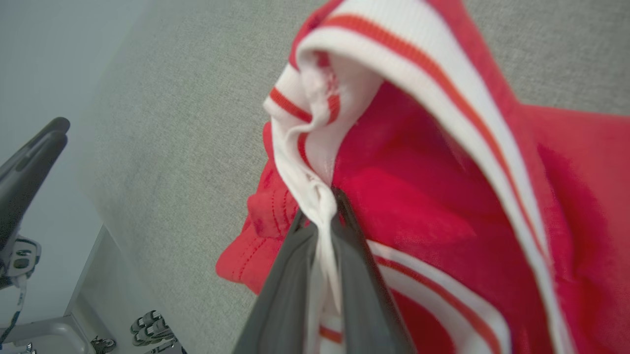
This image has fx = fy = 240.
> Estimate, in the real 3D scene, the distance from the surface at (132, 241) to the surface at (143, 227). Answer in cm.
2.2 cm
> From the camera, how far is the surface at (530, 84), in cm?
11.8 cm
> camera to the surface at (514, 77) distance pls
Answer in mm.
123 mm
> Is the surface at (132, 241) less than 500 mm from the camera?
yes
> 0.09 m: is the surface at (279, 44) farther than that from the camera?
yes
